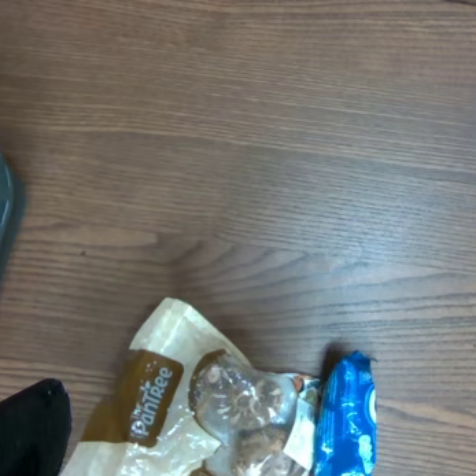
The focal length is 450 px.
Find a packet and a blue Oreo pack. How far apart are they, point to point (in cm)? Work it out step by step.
Packet: at (200, 430), depth ≈ 34.9 cm
Blue Oreo pack: at (346, 423), depth ≈ 35.0 cm
Difference across the image ≈ 11.4 cm
Depth difference = 35.0 - 34.9 = 0.1 cm
Distance = √(difference across the image² + depth difference²) = √(11.4² + 0.1²) = 11.4 cm
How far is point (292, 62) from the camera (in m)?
0.409
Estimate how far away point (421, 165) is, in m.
0.409
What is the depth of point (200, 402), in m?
0.347
